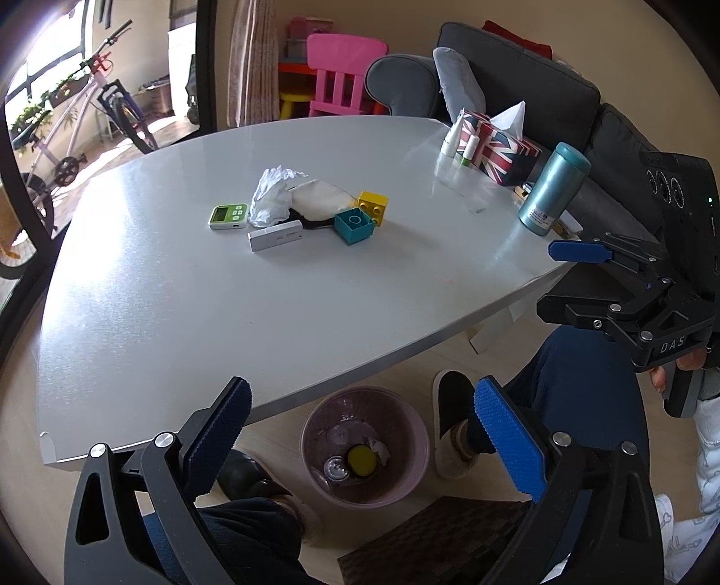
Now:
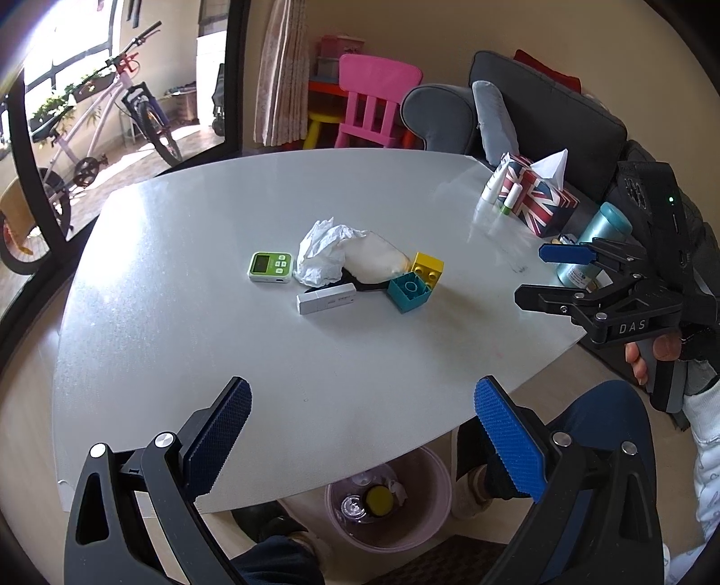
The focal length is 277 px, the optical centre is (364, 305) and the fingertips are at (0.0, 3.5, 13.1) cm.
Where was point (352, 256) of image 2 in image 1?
[300, 199]
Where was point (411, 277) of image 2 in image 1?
[355, 212]
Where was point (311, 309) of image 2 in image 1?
[262, 245]
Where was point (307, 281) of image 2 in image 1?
[259, 221]
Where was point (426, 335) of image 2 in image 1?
[373, 265]
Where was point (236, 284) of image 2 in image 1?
[199, 233]
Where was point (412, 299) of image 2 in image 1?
[355, 229]
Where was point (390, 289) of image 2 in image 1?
[335, 224]
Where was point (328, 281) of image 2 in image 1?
[277, 220]
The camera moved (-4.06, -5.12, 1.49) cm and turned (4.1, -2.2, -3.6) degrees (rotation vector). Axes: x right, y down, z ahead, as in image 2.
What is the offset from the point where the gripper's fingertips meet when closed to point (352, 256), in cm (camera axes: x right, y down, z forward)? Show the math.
Match in image 1: (300, 199)
Lens distortion: too large to triangulate
Depth by eye ≈ 29.7 cm
Right of the camera = (x − centre x) × depth / focal length = (352 − 364) × 29.7 / 277 = -1.3 cm
Down from the camera = (y − centre y) × depth / focal length = (256 − 305) × 29.7 / 277 = -5.3 cm
From the fingertips = (right, down, depth) − fingertips = (-1.3, -5.3, 29.7) − (0.0, 3.5, 13.1) = (-1.3, -8.8, 16.6) cm
Between the fingers? no
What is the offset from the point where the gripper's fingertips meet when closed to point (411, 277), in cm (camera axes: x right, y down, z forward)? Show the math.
Match in image 1: (355, 212)
Lens distortion: too large to triangulate
Depth by eye ≈ 29.0 cm
Right of the camera = (x − centre x) × depth / focal length = (411 − 364) × 29.0 / 277 = 4.9 cm
Down from the camera = (y − centre y) × depth / focal length = (277 − 305) × 29.0 / 277 = -2.9 cm
From the fingertips = (right, down, depth) − fingertips = (4.9, -2.9, 29.0) − (0.0, 3.5, 13.1) = (4.9, -6.4, 15.9) cm
Between the fingers? no
